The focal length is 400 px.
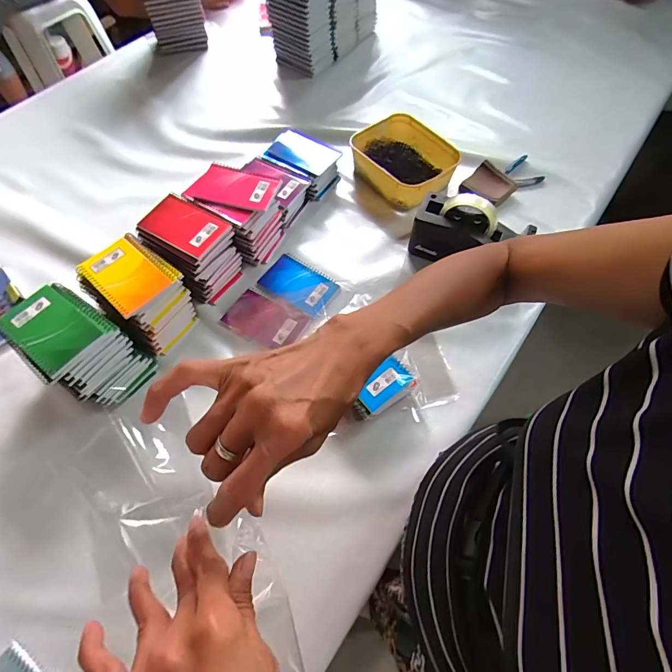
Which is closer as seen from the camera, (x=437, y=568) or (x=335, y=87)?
(x=437, y=568)

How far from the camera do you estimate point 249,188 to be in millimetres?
682

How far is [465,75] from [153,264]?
3.243 ft

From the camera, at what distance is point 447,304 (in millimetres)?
334

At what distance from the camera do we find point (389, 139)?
883 mm

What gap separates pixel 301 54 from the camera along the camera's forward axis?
3.358 ft

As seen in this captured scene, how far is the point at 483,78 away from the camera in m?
1.070

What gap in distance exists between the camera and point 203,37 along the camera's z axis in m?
1.101

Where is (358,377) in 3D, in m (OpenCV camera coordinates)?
(0.015, 0.027, 0.256)

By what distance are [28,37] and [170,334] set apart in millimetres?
2055

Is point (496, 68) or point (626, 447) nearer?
point (626, 447)

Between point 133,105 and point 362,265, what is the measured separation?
2.544ft

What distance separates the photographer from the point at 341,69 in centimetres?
108.4

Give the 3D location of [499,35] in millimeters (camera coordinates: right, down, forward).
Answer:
(474, -872, 1152)

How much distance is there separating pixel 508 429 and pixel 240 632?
0.351 meters

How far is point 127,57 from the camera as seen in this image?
104.4 centimetres

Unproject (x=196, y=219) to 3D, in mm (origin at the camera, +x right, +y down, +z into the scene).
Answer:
(-228, -190, 647)

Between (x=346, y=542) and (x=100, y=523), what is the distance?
1.096 feet

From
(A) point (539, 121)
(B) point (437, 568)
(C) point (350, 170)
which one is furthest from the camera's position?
(A) point (539, 121)

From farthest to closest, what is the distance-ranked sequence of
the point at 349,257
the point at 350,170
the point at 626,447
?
the point at 350,170
the point at 349,257
the point at 626,447

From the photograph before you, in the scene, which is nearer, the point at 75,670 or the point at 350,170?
the point at 75,670

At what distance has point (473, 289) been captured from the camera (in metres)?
0.343

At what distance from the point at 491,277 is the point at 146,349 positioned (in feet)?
1.759
